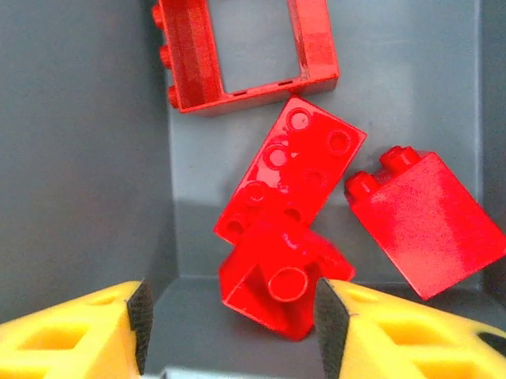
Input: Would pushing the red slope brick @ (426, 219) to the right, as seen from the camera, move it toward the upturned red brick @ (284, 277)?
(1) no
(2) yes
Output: 1
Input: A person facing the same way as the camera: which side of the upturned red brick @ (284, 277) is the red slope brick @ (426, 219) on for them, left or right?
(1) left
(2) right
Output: 2
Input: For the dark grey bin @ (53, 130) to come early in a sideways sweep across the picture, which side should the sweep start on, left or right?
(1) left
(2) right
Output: 1
